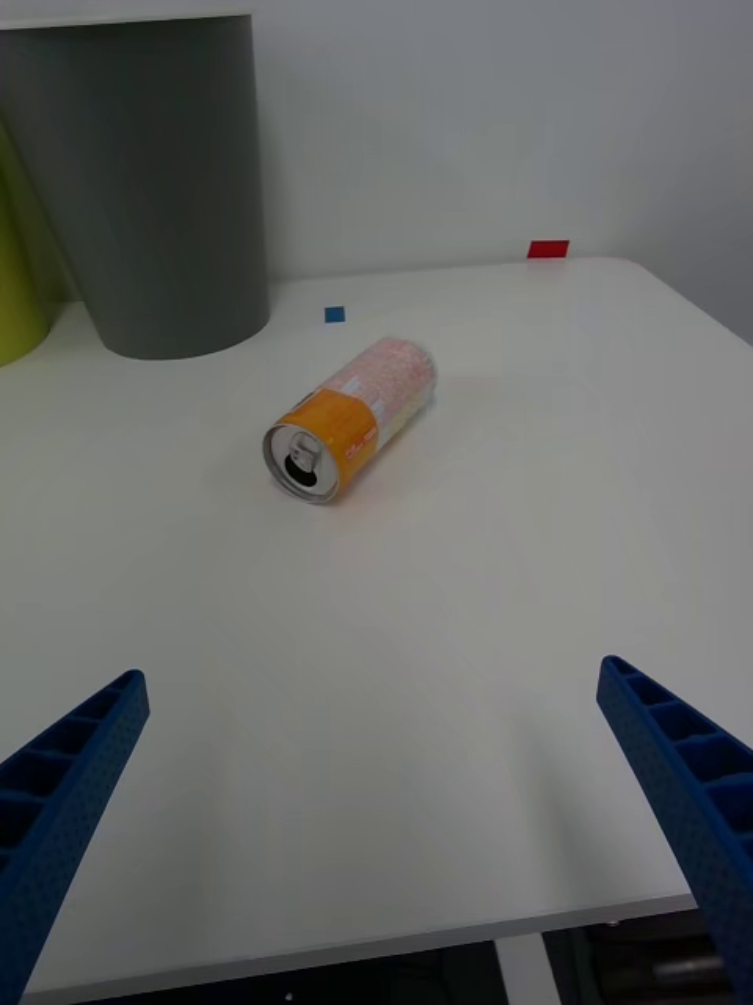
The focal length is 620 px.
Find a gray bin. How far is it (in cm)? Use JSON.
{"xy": [149, 165], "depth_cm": 41.8}
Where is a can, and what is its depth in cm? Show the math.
Location: (325, 442)
Opposite edges: (320, 385), (382, 446)
Size in the image = sqrt((382 - 320)^2 + (446 - 385)^2) = 87 px
Real size: about 5.1 cm
Distance from the camera = focal length * real size / size in the image = 620 * 5.1 / 87 = 36.3 cm
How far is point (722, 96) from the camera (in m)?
0.583
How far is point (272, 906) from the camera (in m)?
0.198
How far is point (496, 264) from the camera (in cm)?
66.7
